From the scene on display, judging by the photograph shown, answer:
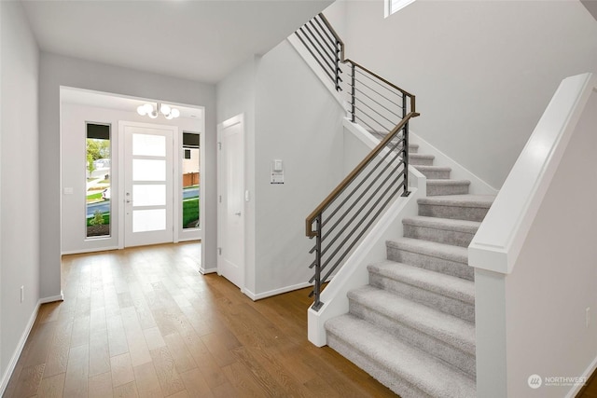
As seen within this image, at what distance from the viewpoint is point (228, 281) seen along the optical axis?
404 cm

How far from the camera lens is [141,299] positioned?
133 inches

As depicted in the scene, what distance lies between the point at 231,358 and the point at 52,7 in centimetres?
321

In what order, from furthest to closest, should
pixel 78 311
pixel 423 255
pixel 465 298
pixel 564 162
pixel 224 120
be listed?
pixel 224 120, pixel 78 311, pixel 423 255, pixel 465 298, pixel 564 162

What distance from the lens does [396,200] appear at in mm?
3035

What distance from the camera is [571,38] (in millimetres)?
2992

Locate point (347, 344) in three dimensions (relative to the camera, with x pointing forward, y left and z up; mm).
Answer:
(2221, -363, -1078)

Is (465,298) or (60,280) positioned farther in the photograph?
(60,280)

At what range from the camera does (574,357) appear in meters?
1.87

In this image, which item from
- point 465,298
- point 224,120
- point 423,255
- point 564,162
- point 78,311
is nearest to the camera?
point 564,162

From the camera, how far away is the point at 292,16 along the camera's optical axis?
2.58 metres

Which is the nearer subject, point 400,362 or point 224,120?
point 400,362

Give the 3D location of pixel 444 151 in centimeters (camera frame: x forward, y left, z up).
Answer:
(414, -201, 66)

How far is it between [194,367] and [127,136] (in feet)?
17.9

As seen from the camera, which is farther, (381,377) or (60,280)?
(60,280)

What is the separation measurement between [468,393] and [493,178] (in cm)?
279

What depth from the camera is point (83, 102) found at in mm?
5645

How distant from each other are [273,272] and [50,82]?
3.30 metres

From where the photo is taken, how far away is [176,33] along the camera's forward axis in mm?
2875

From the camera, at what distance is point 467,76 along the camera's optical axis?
382 centimetres

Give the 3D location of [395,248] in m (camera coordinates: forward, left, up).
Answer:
(2.72, -0.88, -0.45)

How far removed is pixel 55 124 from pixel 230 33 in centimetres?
229

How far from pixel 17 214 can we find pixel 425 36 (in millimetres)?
5072
